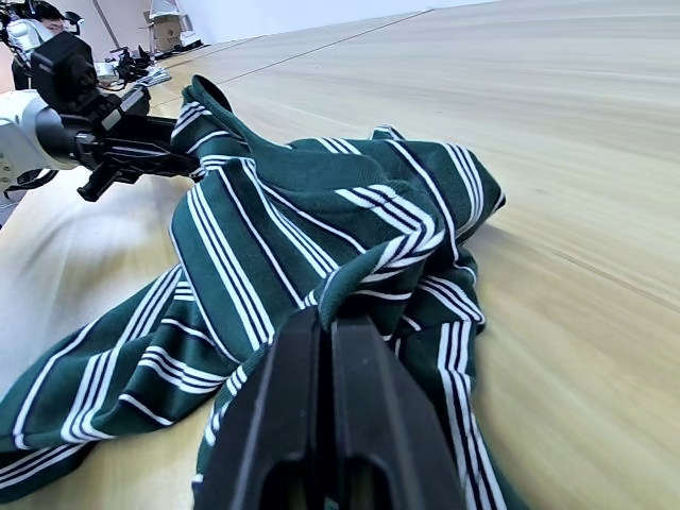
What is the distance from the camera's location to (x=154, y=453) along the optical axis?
13.2 centimetres

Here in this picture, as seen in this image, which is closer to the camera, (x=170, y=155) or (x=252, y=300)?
(x=252, y=300)

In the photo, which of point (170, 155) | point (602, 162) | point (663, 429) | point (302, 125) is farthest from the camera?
point (302, 125)

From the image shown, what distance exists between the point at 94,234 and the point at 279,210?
258 millimetres

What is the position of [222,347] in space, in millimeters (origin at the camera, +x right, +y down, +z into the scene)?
(-49, 31, 135)

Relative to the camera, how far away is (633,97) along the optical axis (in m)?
0.248

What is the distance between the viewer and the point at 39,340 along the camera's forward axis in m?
0.206

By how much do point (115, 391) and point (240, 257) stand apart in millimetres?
82

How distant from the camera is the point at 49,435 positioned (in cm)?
13.0

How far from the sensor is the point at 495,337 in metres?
0.132

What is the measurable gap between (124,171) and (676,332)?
1.244ft

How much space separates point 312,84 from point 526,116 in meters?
0.385

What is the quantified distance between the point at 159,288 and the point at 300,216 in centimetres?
9.7

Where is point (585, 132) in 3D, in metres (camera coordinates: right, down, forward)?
(0.175, -0.102, 0.228)

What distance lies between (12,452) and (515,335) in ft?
0.695

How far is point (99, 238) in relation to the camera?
0.296 metres

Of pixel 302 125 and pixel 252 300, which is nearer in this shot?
pixel 252 300

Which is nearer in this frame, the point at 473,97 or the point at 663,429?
the point at 663,429

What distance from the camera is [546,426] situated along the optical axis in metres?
0.105

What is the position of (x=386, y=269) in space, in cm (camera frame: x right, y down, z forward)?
(1.5, -0.2, 10.1)

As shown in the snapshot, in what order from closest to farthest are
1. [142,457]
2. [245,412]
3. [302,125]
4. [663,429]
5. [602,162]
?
[245,412] < [663,429] < [142,457] < [602,162] < [302,125]

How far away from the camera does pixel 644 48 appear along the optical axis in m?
0.316

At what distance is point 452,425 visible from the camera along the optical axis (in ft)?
0.326
